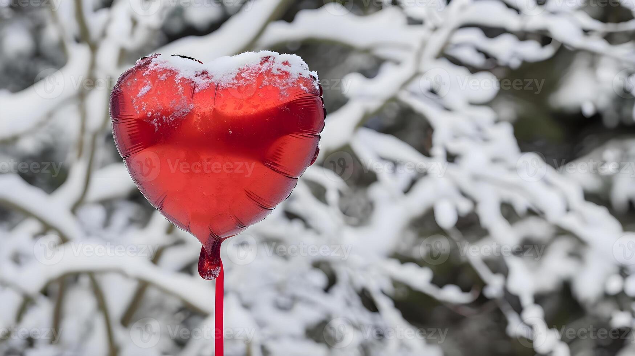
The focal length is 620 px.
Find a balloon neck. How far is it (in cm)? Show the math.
Pixel: (210, 260)
Edge pixels: (207, 279), (214, 239)
Size in pixels = √((214 − 207)² + (279 − 239)²) = 41 px
Real size ≈ 5.9 cm
Depth = focal length × real size ÷ size in pixels = 620 × 5.9 ÷ 41 = 89.2 cm
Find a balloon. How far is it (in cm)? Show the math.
Pixel: (217, 138)
Edge pixels: (126, 161), (324, 110)
Size in pixels = √((324 − 126)² + (161 − 110)²) = 204 px
Real size ≈ 28.1 cm
Depth = focal length × real size ÷ size in pixels = 620 × 28.1 ÷ 204 = 85.4 cm
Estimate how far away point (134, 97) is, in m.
0.861
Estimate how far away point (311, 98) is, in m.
0.857
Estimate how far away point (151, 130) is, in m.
0.849
